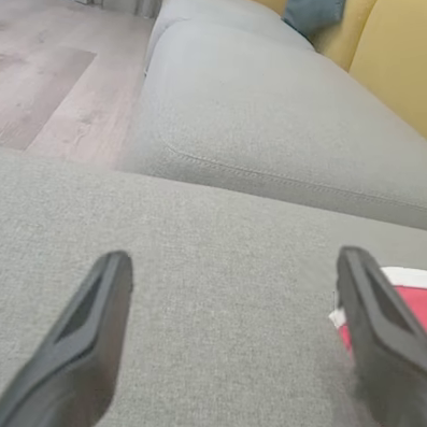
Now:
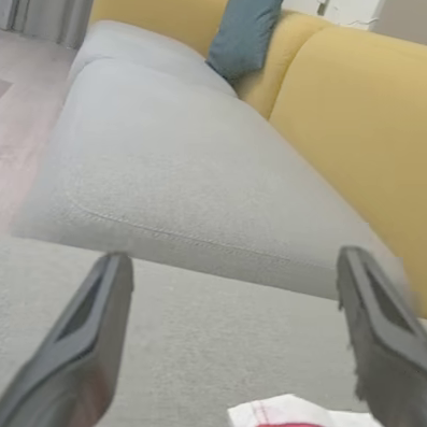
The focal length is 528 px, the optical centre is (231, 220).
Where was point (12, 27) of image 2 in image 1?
[92, 1]
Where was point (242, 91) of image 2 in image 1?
[320, 46]
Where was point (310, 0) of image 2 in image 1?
out of view
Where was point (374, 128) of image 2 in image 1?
out of view
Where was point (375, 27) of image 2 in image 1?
out of view
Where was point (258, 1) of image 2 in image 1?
out of view
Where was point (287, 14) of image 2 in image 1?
out of view
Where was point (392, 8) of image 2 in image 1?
out of view
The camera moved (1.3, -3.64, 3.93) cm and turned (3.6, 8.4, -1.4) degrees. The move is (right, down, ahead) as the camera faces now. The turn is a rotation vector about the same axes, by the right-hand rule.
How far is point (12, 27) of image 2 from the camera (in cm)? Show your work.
Match in image 1: (92, 1)
Lens distortion: small
Without the rotation = (92, 1) rotated by (-3.6, -8.4, 1.4) degrees = (15, 25)
Disparity in x = 15 - 12 = 3 px, too small to triangulate
Estimated depth ≈ 341.3 cm
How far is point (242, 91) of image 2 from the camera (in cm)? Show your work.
Match in image 1: (320, 46)
Lens distortion: small
Without the rotation = (320, 46) rotated by (-3.6, -8.4, 1.4) degrees = (245, 85)
Disparity in y = 85 - 91 = -6 px, too small to triangulate
Estimated depth ≈ 199.1 cm
